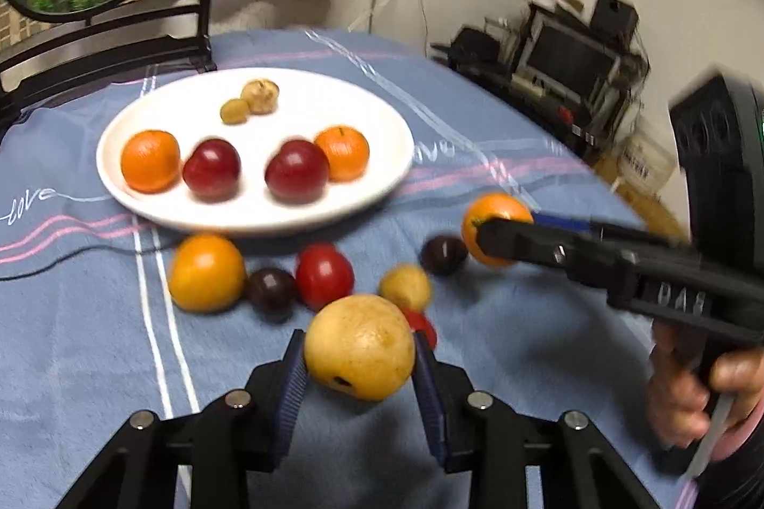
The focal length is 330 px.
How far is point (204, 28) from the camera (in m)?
0.339
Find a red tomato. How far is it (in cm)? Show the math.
Pixel: (323, 272)
Endpoints: (297, 286), (348, 260)
Span in the image = √((348 − 297)² + (286 − 260)²) = 57 px
Actual span ≈ 2.8 cm
Distance = focal length × actual span / span in the image = 330 × 2.8 / 57 = 16.2 cm
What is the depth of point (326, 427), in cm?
13.0
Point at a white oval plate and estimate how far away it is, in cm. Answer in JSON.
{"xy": [314, 103], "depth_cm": 31.3}
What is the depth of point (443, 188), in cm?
26.4
